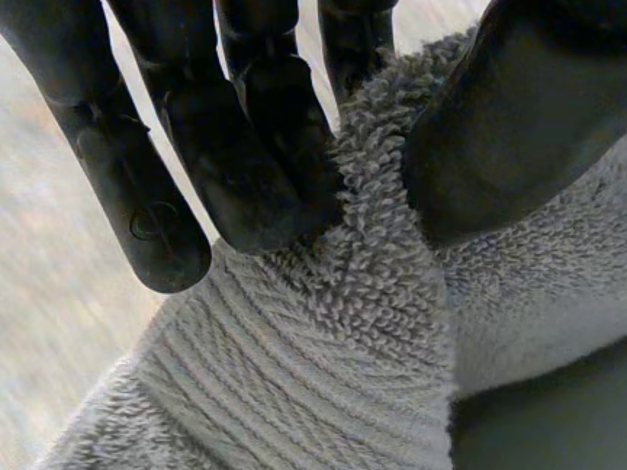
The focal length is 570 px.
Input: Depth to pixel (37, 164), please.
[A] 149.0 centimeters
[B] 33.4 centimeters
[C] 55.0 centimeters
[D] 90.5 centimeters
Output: C
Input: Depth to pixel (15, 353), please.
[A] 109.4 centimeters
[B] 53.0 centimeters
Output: B
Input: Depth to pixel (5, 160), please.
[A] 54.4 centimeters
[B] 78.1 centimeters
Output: A
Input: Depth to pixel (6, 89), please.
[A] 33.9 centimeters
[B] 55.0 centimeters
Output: B
